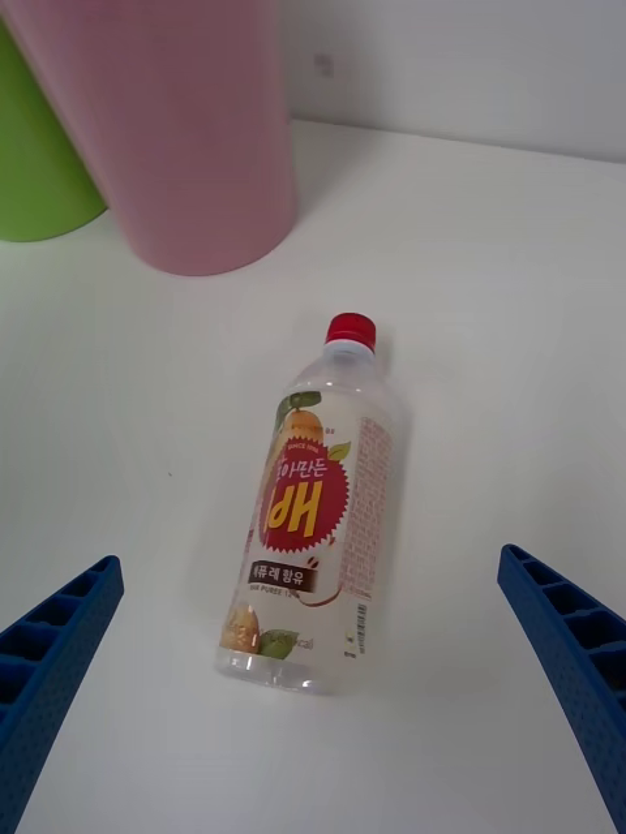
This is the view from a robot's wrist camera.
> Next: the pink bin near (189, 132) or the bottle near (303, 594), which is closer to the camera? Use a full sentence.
Of the pink bin near (189, 132) and the bottle near (303, 594), the lower depth value goes to the bottle.
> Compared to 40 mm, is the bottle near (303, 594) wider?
yes
